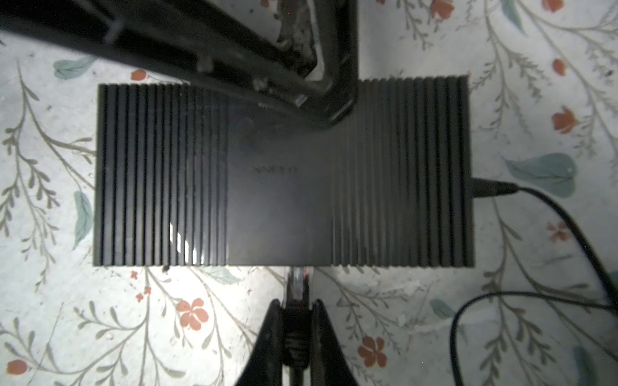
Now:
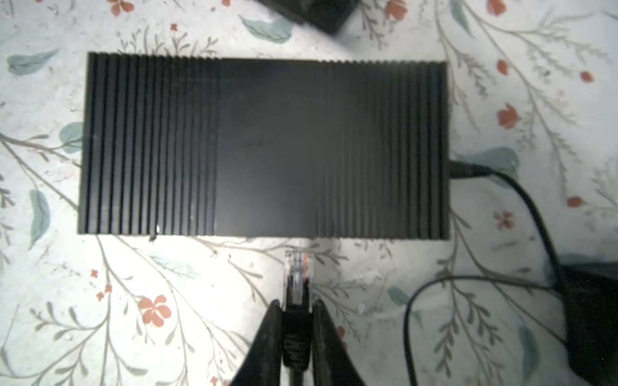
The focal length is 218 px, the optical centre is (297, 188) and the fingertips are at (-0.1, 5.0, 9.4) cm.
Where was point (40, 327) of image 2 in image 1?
[82, 325]
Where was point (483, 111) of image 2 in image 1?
[536, 114]
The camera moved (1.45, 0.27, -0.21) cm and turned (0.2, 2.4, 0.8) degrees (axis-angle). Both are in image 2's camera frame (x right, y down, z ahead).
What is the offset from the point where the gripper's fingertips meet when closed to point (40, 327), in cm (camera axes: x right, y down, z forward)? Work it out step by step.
Match in image 1: (82, 325)
Lens distortion: small
Without the rotation = (82, 325) rotated by (-0.2, -2.4, -0.8) degrees = (65, 335)
Parallax in x = 65 − 40 = 25 px
Pixels from centre = 65 − 297 = -232 px
Depth = (focal length × move right − pixels from centre × move ahead) / parallax = (218 × 1.45 − (-232) × (-0.21)) / 25 = (316.1 − 48.72) / 25 = 267.38 / 25 = 10.7 cm
Right of the camera ≈ -12.7 cm
Down from the camera ≈ 6.5 cm
From the fingertips = (right, down, depth) − fingertips = (-12.7, 6.5, 10.7) − (-0.1, 5.0, 9.4) = (-12.6, 1.5, 1.3) cm
Between the fingers? no
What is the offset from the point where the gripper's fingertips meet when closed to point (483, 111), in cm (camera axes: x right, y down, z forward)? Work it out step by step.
Match in image 1: (536, 114)
Lens distortion: small
Without the rotation = (536, 114) rotated by (-0.2, -2.4, -0.8) degrees = (516, 115)
Parallax in x = 516 − 483 = 33 px
Pixels from centre = 516 − 297 = 219 px
Depth = (focal length × move right − pixels from centre × move ahead) / parallax = (218 × 1.45 − 219 × (-0.21)) / 33 = (316.1 − (-45.99)) / 33 = 362.09 / 33 = 11.0 cm
Right of the camera ≈ 9.5 cm
Down from the camera ≈ -3.7 cm
From the fingertips = (right, down, depth) − fingertips = (9.5, -3.7, 11.0) − (-0.1, 5.0, 9.4) = (9.6, -8.7, 1.6) cm
Between the fingers? no
